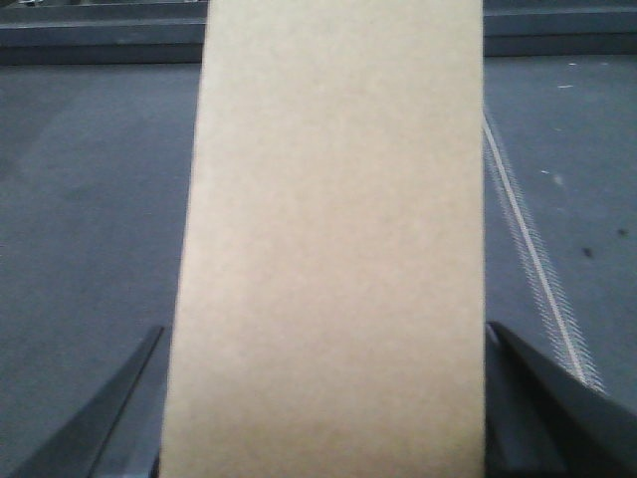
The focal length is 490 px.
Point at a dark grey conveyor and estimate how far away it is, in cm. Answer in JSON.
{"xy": [91, 199], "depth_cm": 62.8}
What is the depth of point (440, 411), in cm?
7.7
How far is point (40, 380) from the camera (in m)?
0.42
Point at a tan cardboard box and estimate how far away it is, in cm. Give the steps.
Position in the image: (333, 240)
Edges: (184, 239), (483, 239)
Apparent size = 483 - 184 = 299 px
True size ≈ 5.0 cm
Distance from the camera = focal length * true size / apparent size = 490 * 5.0 / 299 = 8.2 cm
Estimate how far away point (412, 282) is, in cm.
8.0
